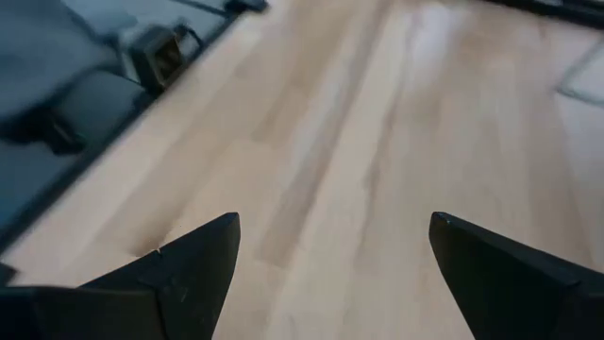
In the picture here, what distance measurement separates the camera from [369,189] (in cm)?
27.2

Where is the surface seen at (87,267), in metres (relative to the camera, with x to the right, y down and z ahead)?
(-0.149, 0.066, 0.209)

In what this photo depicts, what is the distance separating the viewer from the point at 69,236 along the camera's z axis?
22.0 centimetres

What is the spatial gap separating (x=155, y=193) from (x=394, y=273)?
0.650ft

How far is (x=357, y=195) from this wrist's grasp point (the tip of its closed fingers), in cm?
16.2

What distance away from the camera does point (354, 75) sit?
0.36 meters

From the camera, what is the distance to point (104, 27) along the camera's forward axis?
357 mm

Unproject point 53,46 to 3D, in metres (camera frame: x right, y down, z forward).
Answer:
(-0.272, -0.137, 0.330)

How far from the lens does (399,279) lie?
228 mm

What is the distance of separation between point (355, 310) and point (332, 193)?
9.5 cm

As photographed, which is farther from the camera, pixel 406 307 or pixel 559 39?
pixel 559 39

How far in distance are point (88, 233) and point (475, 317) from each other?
9.78 inches

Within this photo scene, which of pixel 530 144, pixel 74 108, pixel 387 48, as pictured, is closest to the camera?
pixel 74 108

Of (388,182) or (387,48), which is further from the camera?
(387,48)

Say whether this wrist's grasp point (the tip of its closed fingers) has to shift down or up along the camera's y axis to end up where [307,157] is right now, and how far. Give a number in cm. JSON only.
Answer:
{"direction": "up", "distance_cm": 3.3}

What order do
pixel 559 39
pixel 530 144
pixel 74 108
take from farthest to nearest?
pixel 559 39 → pixel 530 144 → pixel 74 108

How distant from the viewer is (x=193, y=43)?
363mm

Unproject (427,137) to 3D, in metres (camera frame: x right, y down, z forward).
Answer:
(0.128, -0.036, 0.317)

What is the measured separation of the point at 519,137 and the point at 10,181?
473 millimetres

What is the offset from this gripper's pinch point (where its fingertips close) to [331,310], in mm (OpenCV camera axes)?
(9, 77, 101)

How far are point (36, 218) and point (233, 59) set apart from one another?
0.792ft

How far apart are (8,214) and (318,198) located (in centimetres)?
23.1

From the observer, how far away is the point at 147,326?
0.06 meters

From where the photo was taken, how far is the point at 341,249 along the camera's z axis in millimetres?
237

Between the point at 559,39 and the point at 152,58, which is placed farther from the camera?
the point at 559,39

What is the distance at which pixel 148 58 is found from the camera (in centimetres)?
27.6

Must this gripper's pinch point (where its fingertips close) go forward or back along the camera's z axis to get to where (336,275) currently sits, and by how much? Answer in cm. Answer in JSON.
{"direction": "forward", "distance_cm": 11.6}
